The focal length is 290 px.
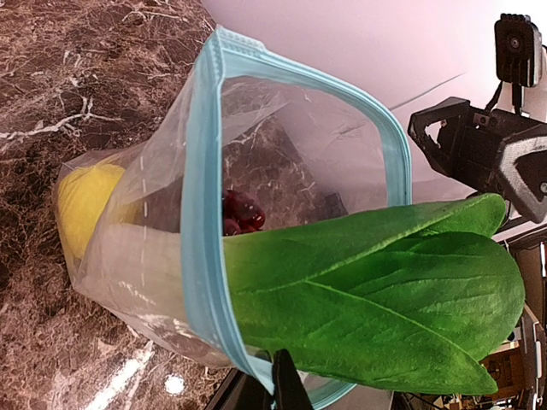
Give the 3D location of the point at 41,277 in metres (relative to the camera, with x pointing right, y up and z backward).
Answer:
(-0.188, -0.059, -0.190)

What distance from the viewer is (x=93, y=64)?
29.1 cm

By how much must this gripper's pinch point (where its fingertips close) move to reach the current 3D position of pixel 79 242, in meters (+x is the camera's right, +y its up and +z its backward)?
(-0.134, 0.029, -0.084)

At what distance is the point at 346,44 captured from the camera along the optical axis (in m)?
0.54

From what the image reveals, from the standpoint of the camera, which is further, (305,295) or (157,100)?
(157,100)

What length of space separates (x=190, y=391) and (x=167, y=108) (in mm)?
349

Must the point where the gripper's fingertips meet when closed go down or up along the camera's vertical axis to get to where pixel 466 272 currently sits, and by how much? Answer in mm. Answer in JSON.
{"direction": "up", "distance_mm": 30}

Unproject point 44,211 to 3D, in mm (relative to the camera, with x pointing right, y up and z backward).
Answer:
(-197, -5, -209)

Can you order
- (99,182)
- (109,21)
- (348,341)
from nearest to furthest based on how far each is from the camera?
(348,341) → (99,182) → (109,21)

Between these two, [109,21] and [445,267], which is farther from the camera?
[109,21]

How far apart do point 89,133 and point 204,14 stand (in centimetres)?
43.2

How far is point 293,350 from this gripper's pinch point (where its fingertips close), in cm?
0.8

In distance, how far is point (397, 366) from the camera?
0.08 m

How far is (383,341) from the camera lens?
0.09 meters

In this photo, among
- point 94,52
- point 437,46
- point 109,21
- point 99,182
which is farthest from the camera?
point 437,46

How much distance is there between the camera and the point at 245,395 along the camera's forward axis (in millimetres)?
64

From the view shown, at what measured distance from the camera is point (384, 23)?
484 millimetres

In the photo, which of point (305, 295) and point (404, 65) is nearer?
point (305, 295)

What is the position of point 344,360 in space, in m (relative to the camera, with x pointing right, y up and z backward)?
(0.027, -0.053, -0.088)

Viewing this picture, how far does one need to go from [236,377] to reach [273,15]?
683mm

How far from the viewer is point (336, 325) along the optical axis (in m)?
0.09

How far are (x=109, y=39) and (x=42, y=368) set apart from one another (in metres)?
0.39

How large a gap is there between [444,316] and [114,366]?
25.7cm

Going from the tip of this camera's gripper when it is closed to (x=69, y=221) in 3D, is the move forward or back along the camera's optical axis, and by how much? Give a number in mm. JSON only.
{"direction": "forward", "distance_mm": 79}

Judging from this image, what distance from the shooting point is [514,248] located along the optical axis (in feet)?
1.74

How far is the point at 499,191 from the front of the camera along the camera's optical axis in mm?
171

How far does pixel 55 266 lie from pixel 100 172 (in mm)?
102
